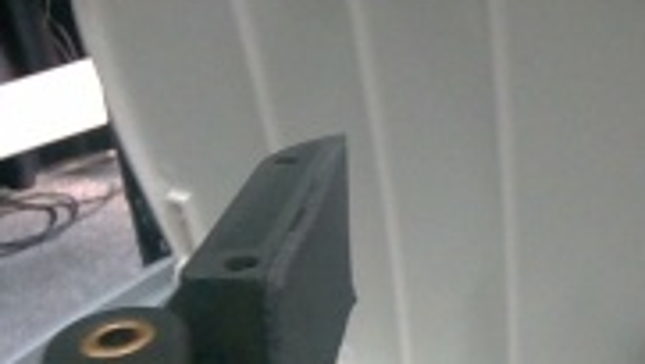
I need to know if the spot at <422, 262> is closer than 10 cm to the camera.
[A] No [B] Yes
[A] No
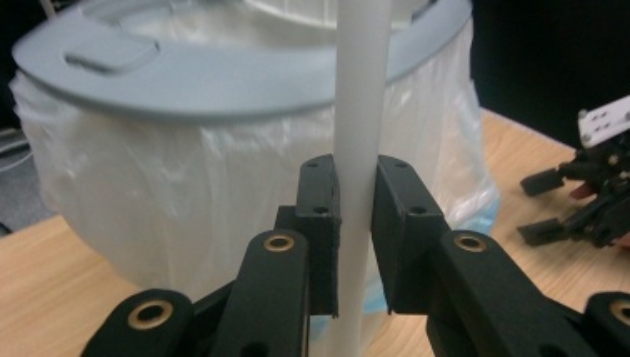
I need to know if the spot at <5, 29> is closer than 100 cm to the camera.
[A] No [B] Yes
[A] No
